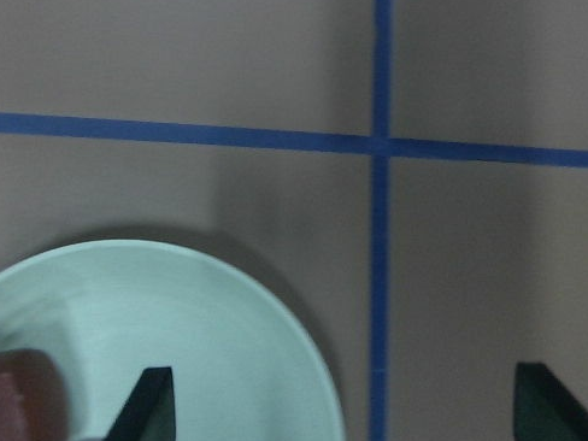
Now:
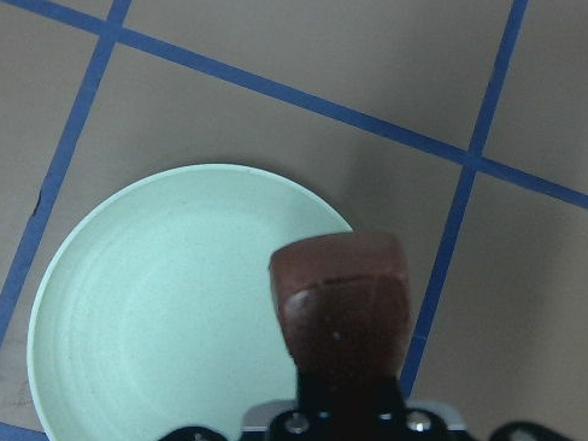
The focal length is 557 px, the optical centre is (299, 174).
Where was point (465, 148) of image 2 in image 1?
[367, 134]
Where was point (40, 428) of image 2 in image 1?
out of view
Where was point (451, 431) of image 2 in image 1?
on the gripper
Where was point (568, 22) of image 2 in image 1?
out of view
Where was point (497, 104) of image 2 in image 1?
[391, 68]
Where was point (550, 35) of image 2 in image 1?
out of view
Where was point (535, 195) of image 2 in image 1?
[466, 164]
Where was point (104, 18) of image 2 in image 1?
out of view
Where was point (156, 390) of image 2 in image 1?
out of view
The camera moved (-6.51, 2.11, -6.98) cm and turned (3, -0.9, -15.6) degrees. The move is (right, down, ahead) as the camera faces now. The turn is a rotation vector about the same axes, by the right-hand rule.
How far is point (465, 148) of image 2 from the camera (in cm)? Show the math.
In image 1: (367, 134)
Lens distortion: small
With the camera's turn undone = (367, 134) rotated by (-3, 0.9, 15.6) degrees = (380, 184)
Parallax in x = 380 - 465 = -85 px
Pixels from centre = 380 - 299 = 81 px
Depth = (focal length * move right - pixels from centre * move ahead) / parallax = (557 * (-6.51) - 81 * (-6.98)) / (-85) = (-3626.07 - (-565.38)) / (-85) = -3060.69 / (-85) = 36.0 cm
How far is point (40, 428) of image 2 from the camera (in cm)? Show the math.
In image 1: out of view, so can't triangulate
Depth by eye: about 32.0 cm
